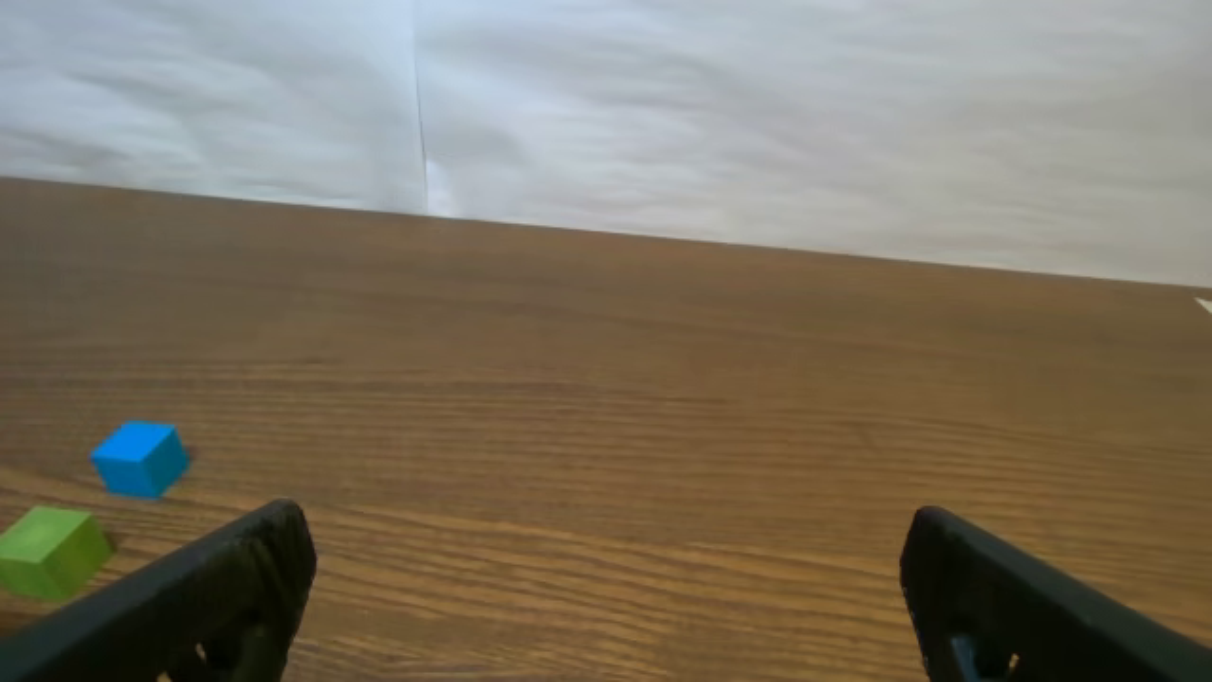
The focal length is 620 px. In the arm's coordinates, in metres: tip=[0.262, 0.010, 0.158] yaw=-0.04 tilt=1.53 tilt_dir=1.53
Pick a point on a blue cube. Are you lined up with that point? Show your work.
Blue cube: pixel (141, 457)
Where the gripper would land if it went straight down: below the image
Offset right in the image: about -0.221 m
Offset up in the image: about 0.155 m
Image right, in the arm's axes = (cos(yaw), sin(yaw)) = (cos(-0.04), sin(-0.04)) = (0.999, -0.040)
Image up, in the arm's axes = (-sin(yaw), cos(yaw)) = (0.040, 0.999)
Move = offset right * image right + offset up * image up = -0.221 * (0.999, -0.040) + 0.155 * (0.040, 0.999) = (-0.215, 0.164) m
New position = tip + move = (0.262, 0.010) + (-0.215, 0.164) = (0.047, 0.174) m
Length of the move = sqrt((-0.215)^2 + 0.164^2) = 0.270 m
Lined up (within 0.02 m)? 0.270 >= 0.02, so no
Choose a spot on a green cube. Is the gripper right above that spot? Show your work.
Green cube: pixel (53, 550)
Where the gripper would land if it went straight down: below the image
Offset right in the image: about -0.221 m
Offset up in the image: about 0.101 m
Image right, in the arm's axes = (cos(yaw), sin(yaw)) = (cos(-0.04), sin(-0.04)) = (0.999, -0.040)
Image up, in the arm's axes = (-sin(yaw), cos(yaw)) = (0.040, 0.999)
Move = offset right * image right + offset up * image up = -0.221 * (0.999, -0.040) + 0.101 * (0.040, 0.999) = (-0.217, 0.110) m
New position = tip + move = (0.262, 0.010) + (-0.217, 0.110) = (0.045, 0.120) m
Length of the move = sqrt((-0.217)^2 + 0.110^2) = 0.243 m
Lined up (within 0.02 m)? 0.243 >= 0.02, so no
